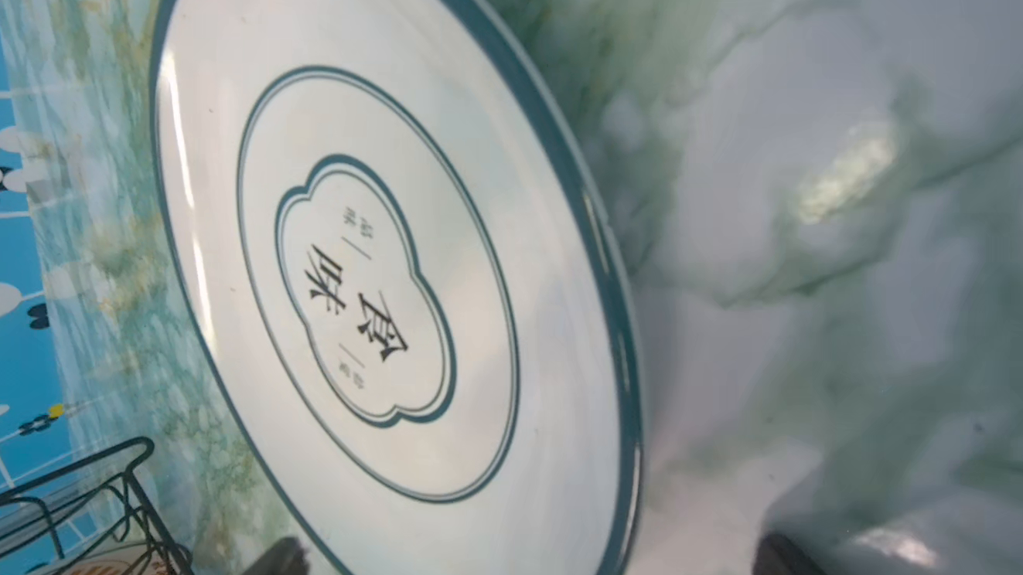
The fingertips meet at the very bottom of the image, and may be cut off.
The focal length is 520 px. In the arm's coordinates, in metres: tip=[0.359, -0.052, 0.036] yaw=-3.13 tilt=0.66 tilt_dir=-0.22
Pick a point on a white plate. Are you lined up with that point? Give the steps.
White plate: at (400, 259)
Spot straight below the gripper: (574, 507)
Offset right in the image ≈ -0.053 m
Offset up in the image ≈ 0.040 m
Image right, in the arm's axes = (cos(yaw), sin(yaw)) = (cos(-3.13), sin(-3.13)) = (-1.000, -0.012)
Image up, in the arm's axes = (-sin(yaw), cos(yaw)) = (0.012, -1.000)
Move = offset right × image right + offset up × image up = -0.053 × (-1.000, -0.012) + 0.040 × (0.012, -1.000) = (0.053, -0.039) m
Target = tip + move = (0.359, -0.052) + (0.053, -0.039) = (0.412, -0.091) m
Distance to move = √(0.053² + (-0.039)²) = 0.066 m
Lined up (within 0.02 m)? 0.066 ≥ 0.02, so no
